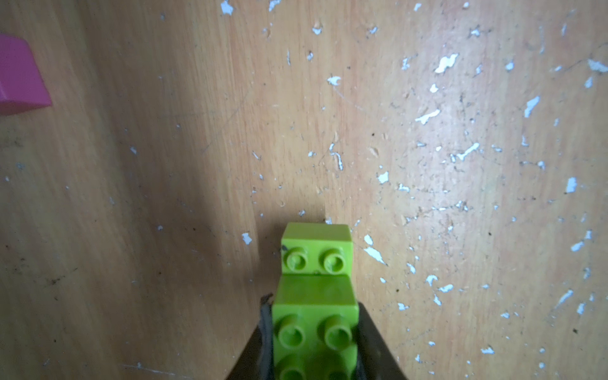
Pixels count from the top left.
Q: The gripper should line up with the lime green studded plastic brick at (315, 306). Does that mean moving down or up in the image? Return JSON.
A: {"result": "up"}
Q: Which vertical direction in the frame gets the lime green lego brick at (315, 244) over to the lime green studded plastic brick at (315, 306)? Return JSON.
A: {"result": "down"}
